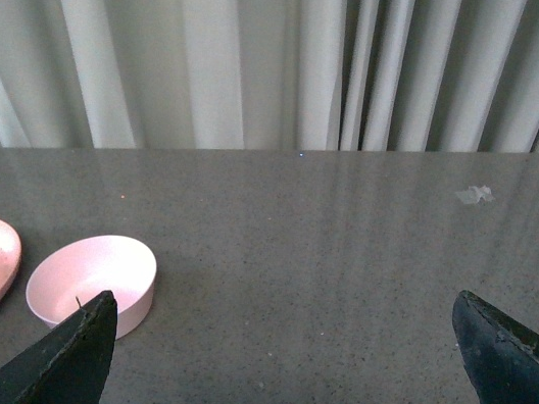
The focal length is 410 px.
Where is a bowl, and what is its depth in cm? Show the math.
Location: (113, 262)
Endpoints: (33, 272), (152, 292)
Size in pixels = sqrt((152 - 33)^2 + (292 - 272)^2) = 121 px
Real size ≈ 12.1 cm
Distance = focal length * real size / size in pixels = 410 * 12.1 / 121 = 41.0 cm
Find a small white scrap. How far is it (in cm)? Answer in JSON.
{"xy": [470, 196], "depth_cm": 59.1}
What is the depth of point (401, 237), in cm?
50.7
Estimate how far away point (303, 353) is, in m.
0.36
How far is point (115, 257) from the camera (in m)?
0.44
